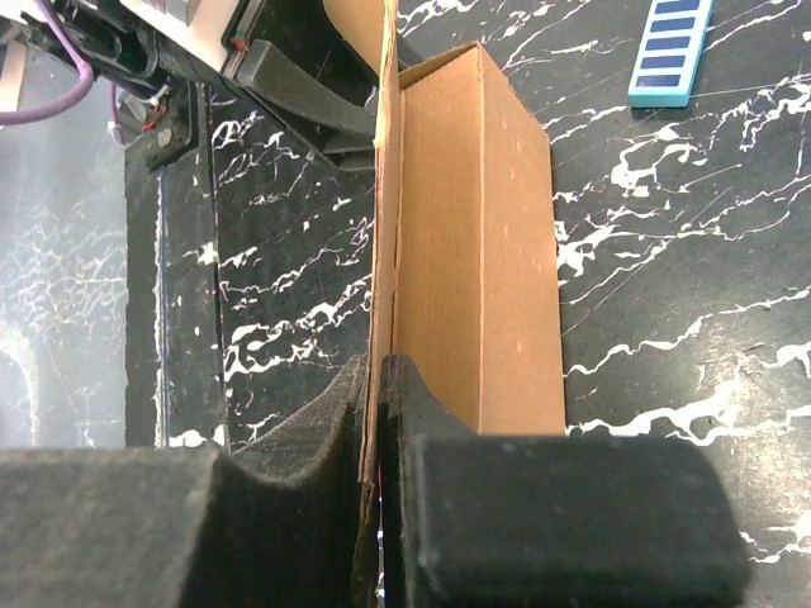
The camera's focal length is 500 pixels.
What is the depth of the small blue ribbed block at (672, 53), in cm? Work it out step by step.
Actual size ~ 3.1 cm
Endpoints: (640, 45), (698, 60)
Size in pixels = sqrt((698 - 640)**2 + (60 - 45)**2) = 60 px
Distance from the camera = focal length * actual size / size in pixels = 500 * 3.1 / 60 = 25.8 cm
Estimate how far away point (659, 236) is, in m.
0.257
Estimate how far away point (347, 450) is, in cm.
9.7
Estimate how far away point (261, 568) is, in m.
0.051
